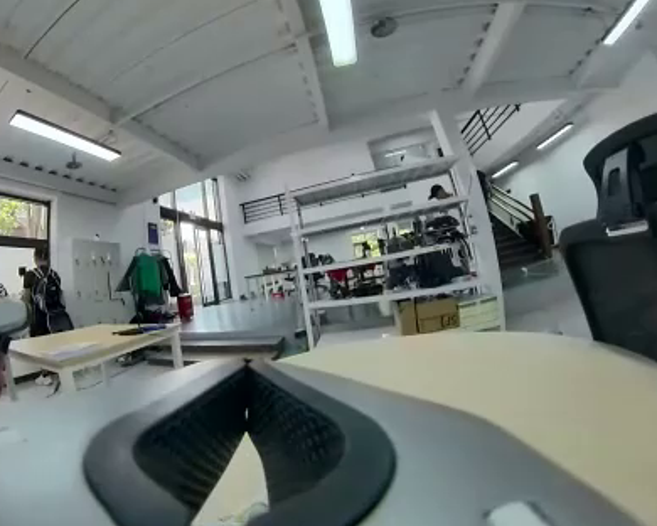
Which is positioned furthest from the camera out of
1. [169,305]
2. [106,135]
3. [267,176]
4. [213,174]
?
[267,176]

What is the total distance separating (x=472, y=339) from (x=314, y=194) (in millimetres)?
2291

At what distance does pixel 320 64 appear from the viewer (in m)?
2.007

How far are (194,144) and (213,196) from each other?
9.105 ft

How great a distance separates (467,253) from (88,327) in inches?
134.80

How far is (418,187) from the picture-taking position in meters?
7.052

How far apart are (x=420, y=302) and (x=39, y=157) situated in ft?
15.564

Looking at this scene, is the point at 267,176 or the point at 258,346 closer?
the point at 258,346

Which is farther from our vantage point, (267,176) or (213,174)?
(267,176)

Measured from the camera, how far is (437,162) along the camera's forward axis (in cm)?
253.3

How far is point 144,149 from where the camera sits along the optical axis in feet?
7.968

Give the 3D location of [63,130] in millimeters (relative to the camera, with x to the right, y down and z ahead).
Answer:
(-2161, -1102, 1176)

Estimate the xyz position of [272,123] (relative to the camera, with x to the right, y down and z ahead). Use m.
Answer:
(-0.631, -1.730, 2.810)

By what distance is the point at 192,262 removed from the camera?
5061 mm

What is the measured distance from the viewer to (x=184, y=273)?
4.821m

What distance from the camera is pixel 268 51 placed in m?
1.661

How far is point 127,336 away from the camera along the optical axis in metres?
1.232

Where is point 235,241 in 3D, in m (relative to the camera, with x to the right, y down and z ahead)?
(-2.156, -0.477, 5.602)

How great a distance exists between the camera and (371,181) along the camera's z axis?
8.838 ft

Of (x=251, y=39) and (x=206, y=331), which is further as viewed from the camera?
(x=206, y=331)

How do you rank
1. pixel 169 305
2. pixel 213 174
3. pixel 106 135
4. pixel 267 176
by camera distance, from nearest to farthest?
pixel 106 135 → pixel 213 174 → pixel 169 305 → pixel 267 176

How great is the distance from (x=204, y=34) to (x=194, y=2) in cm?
29.6

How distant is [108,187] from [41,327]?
2572 millimetres
